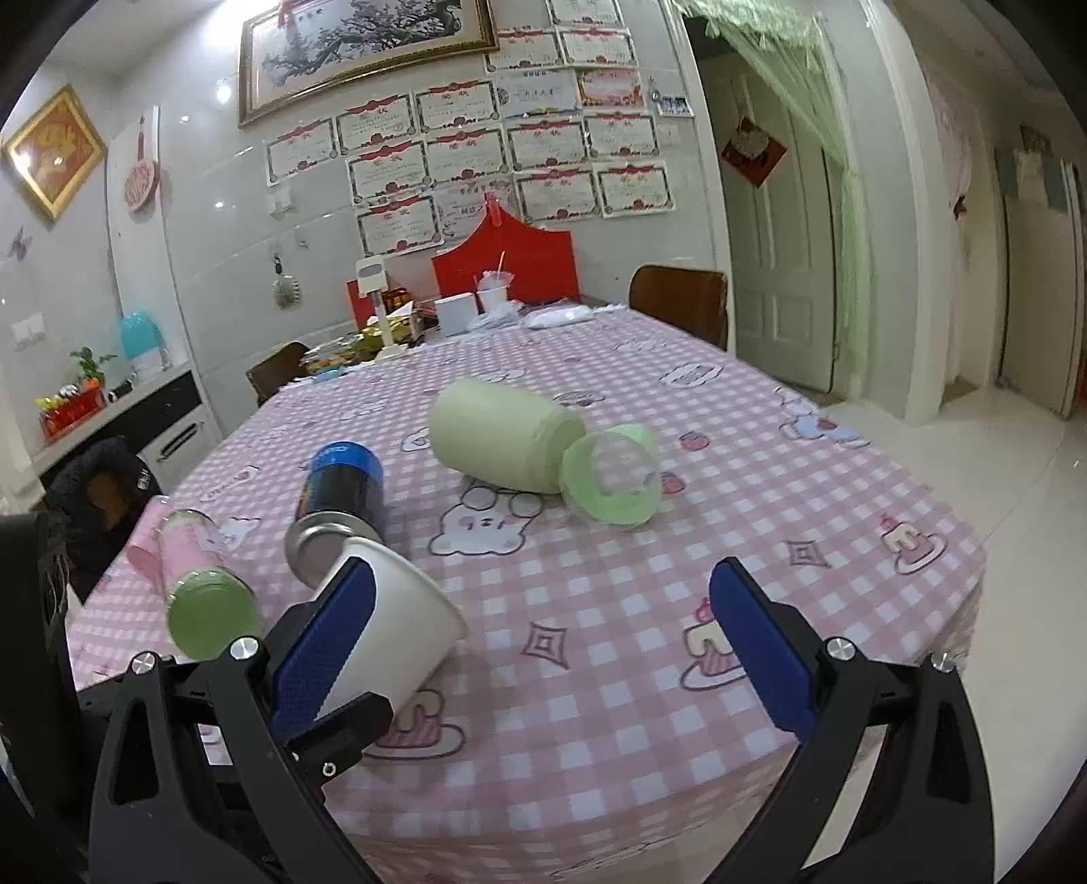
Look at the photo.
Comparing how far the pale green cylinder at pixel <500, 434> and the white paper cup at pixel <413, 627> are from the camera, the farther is the pale green cylinder.
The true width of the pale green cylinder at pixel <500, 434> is 7.2 centimetres.
